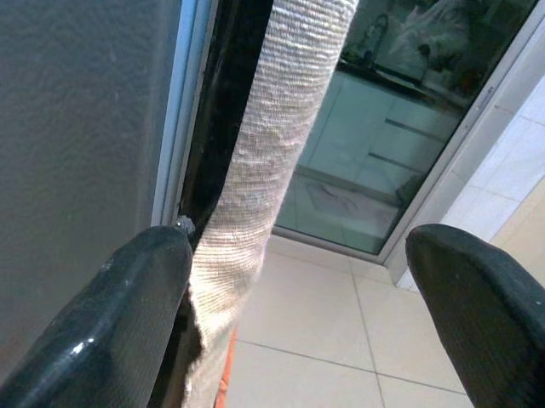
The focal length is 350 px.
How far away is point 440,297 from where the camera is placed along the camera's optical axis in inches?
3.33

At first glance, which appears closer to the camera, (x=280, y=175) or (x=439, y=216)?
(x=280, y=175)

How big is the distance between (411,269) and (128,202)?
0.306ft

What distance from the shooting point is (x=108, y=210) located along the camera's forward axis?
115 millimetres

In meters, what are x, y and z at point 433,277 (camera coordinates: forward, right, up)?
(0.088, 0.041, -0.019)

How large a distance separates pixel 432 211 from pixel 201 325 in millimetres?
1161

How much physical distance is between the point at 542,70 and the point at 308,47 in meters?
1.112

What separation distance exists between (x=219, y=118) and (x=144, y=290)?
0.048 m

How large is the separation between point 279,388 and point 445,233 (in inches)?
36.98

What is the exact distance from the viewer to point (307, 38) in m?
0.084

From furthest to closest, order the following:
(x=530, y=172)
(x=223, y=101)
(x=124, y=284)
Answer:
(x=530, y=172) > (x=223, y=101) > (x=124, y=284)

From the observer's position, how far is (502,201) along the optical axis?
104.3 cm

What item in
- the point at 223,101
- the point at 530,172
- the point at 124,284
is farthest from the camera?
the point at 530,172

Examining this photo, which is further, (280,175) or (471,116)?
(471,116)

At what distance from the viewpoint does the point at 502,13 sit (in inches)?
40.34

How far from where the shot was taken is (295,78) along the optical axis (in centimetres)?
8.9

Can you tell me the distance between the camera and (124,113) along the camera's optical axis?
0.098m

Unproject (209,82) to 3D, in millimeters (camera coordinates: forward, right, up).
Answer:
(88, -17, 32)

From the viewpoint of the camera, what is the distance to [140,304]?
2.58 inches

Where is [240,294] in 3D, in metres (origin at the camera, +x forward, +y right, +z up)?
(0.133, -0.014, -0.035)

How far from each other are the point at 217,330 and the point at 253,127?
8.0cm

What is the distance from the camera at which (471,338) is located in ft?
0.234
